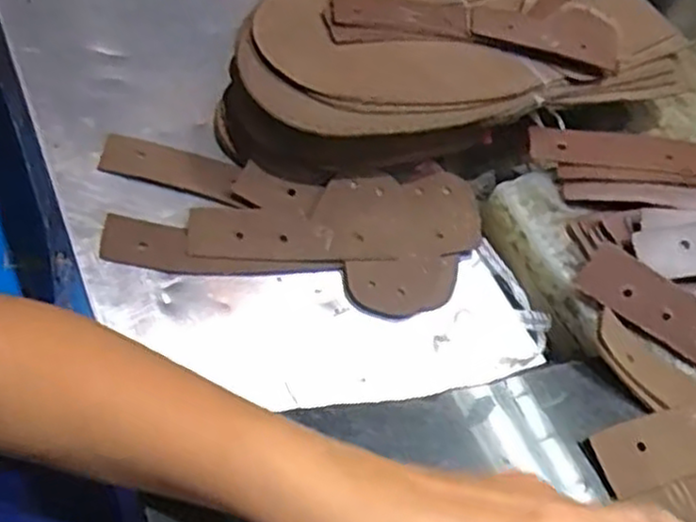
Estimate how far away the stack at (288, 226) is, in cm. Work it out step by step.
Edge pixels: (108, 214), (471, 252)
Physical size ≈ 23.1 cm
Size in the image = √((471 - 108)² + (252 - 214)²) = 365 px
Focal length ≈ 740 px
Depth = focal length × physical size / size in the image = 740 × 23.1 / 365 = 46.8 cm
